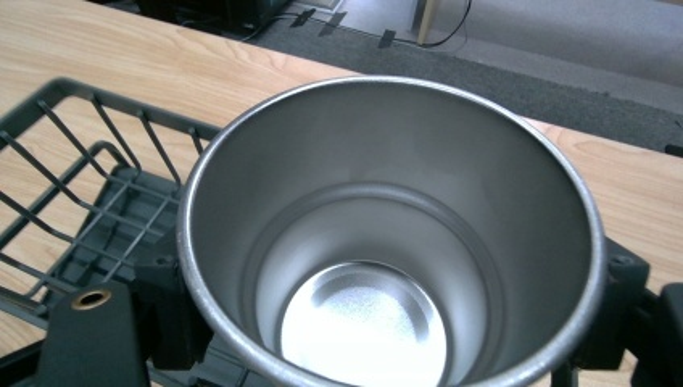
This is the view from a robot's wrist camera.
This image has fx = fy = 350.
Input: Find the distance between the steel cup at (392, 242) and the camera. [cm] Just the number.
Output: 11
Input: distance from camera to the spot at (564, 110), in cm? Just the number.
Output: 125
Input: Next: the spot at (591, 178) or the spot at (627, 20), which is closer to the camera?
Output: spot at (591, 178)
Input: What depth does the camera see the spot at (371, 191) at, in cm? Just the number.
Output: 10
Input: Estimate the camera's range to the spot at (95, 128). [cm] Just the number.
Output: 28
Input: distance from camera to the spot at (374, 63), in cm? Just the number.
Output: 137
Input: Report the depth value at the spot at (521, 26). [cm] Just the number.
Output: 154
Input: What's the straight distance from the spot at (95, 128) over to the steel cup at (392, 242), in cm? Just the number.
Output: 28
